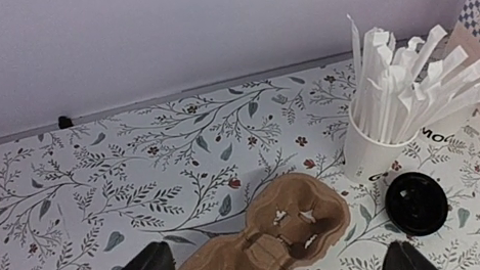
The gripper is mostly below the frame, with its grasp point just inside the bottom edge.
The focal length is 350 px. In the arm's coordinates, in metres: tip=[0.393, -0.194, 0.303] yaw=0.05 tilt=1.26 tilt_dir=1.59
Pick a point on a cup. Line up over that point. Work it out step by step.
Cup: at (368, 156)
Where the gripper would land: below the picture
Gap right in the picture ≈ 0.123 m
Gap up in the picture ≈ 0.194 m
Picture right, in the arm's axes = (cos(yaw), sin(yaw)) = (cos(0.05), sin(0.05)) = (0.999, 0.050)
Picture up, in the arm's axes = (-sin(yaw), cos(yaw)) = (-0.050, 0.999)
Move = gap right × picture right + gap up × picture up = 0.123 × (0.999, 0.050) + 0.194 × (-0.050, 0.999) = (0.113, 0.200) m
Target = tip + move = (0.393, -0.194) + (0.113, 0.200) = (0.506, 0.006) m
Length of the move = √(0.113² + 0.200²) = 0.230 m
Lined up to begin with (within 0.02 m)? 0.230 ≥ 0.02, so no
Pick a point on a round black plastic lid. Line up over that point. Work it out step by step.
Round black plastic lid: at (417, 201)
Where the gripper would land: below the picture
Gap right in the picture ≈ 0.210 m
Gap up in the picture ≈ 0.169 m
Picture right, in the arm's axes = (cos(yaw), sin(yaw)) = (cos(0.05), sin(0.05)) = (0.999, 0.050)
Picture up, in the arm's axes = (-sin(yaw), cos(yaw)) = (-0.050, 0.999)
Move = gap right × picture right + gap up × picture up = 0.210 × (0.999, 0.050) + 0.169 × (-0.050, 0.999) = (0.201, 0.179) m
Target = tip + move = (0.393, -0.194) + (0.201, 0.179) = (0.594, -0.015) m
Length of the move = √(0.201² + 0.179²) = 0.269 m
Lined up to begin with (within 0.02 m)? 0.269 ≥ 0.02, so no
